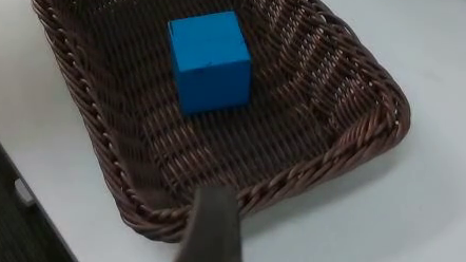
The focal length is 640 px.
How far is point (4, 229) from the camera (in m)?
1.280
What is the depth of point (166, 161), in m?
0.448
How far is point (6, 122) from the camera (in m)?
0.491
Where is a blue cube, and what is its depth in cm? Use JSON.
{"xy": [210, 60], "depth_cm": 44.1}
